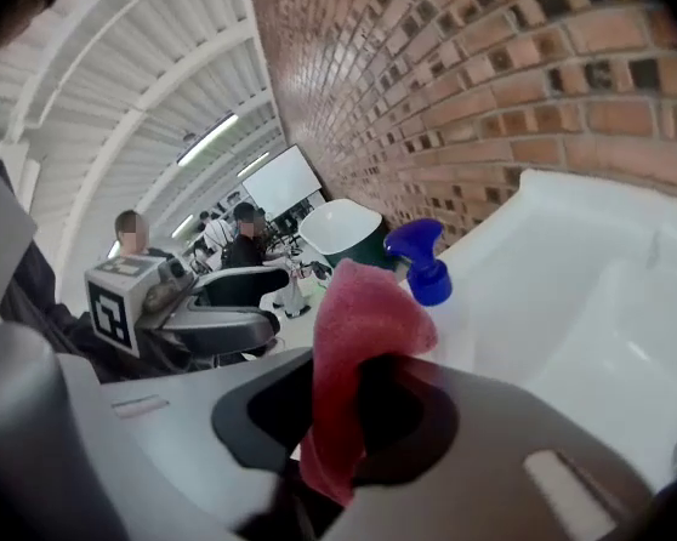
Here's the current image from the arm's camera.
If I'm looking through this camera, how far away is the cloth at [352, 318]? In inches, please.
3.3 inches.

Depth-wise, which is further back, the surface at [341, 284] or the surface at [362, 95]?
The surface at [362, 95].

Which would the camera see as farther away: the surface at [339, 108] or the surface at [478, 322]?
The surface at [339, 108].

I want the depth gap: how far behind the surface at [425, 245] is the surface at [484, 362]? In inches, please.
2.3 inches.

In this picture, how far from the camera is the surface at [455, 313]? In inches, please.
8.6 inches.

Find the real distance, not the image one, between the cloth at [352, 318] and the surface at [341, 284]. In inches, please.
0.8 inches.

